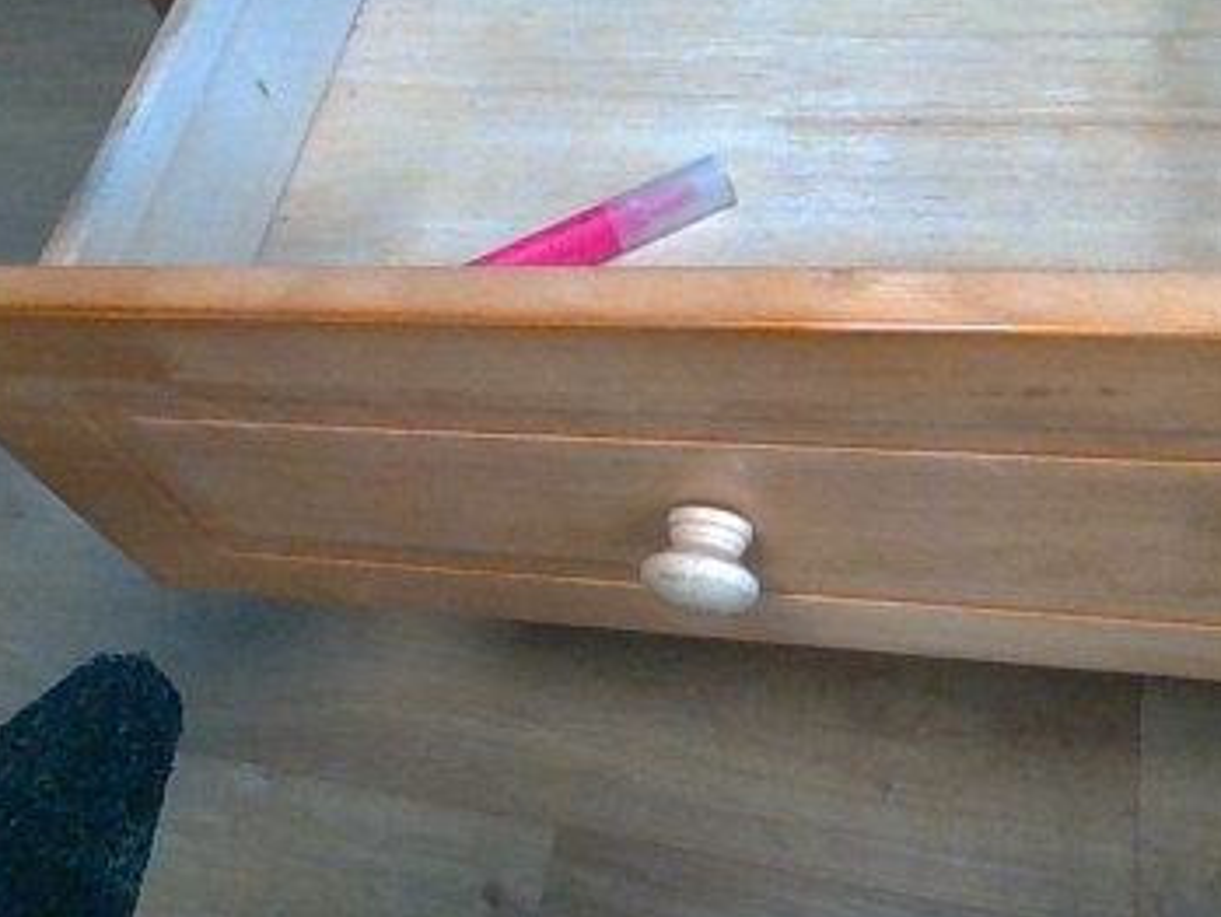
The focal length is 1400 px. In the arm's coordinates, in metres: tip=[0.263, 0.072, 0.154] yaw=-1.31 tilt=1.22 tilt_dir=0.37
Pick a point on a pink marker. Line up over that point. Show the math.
Pink marker: pixel (607, 218)
Spot straight below the gripper: below the image
Error right in the image ≈ -0.049 m
Error up in the image ≈ 0.242 m
Image right, in the arm's axes = (cos(yaw), sin(yaw)) = (cos(-1.31), sin(-1.31)) = (0.258, -0.966)
Image up, in the arm's axes = (-sin(yaw), cos(yaw)) = (0.966, 0.258)
Move = error right × image right + error up × image up = -0.049 × (0.258, -0.966) + 0.242 × (0.966, 0.258) = (0.221, 0.110) m
New position = tip + move = (0.263, 0.072) + (0.221, 0.110) = (0.484, 0.182) m
Length of the move = √(0.221² + 0.110²) = 0.247 m
Lined up already (within 0.02 m)? 0.247 ≥ 0.02, so no
